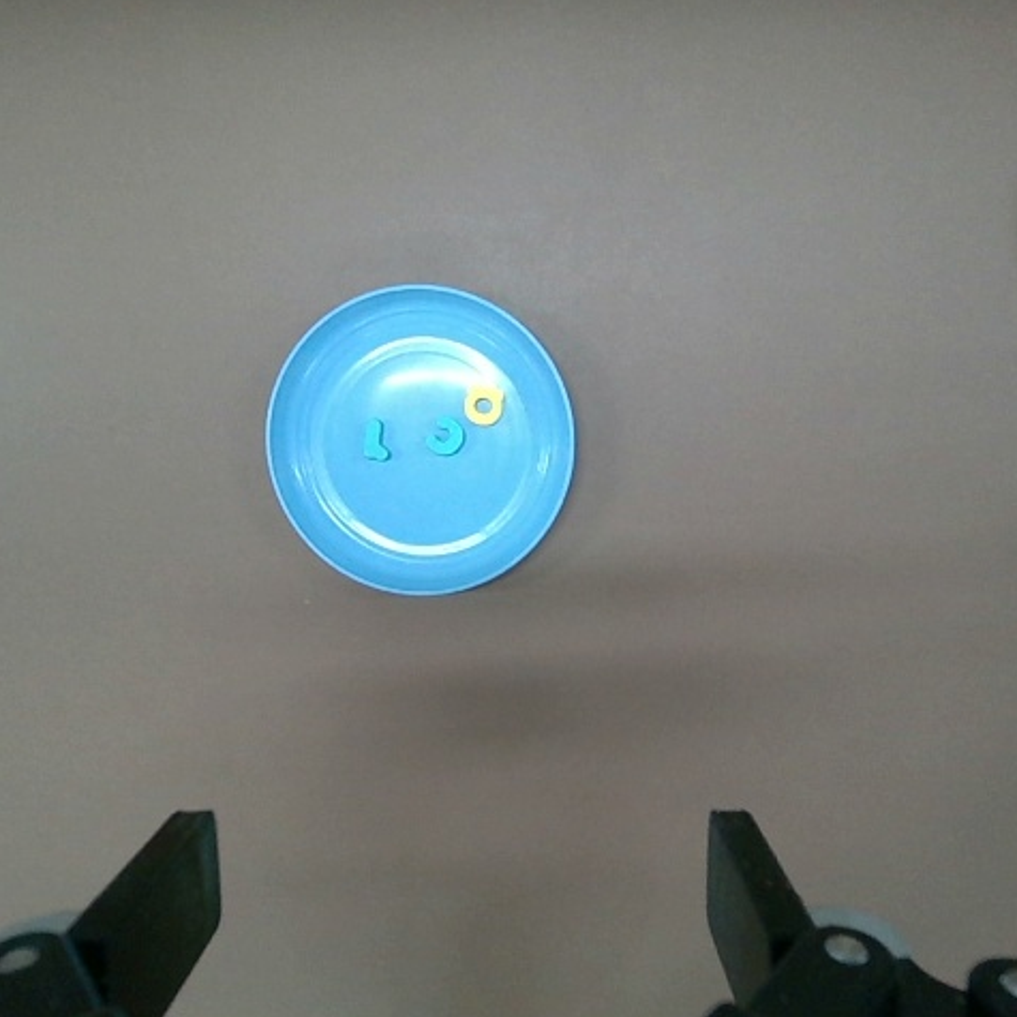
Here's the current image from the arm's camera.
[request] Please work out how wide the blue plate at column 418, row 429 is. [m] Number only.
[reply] 0.197
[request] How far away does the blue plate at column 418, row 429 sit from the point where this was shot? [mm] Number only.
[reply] 546
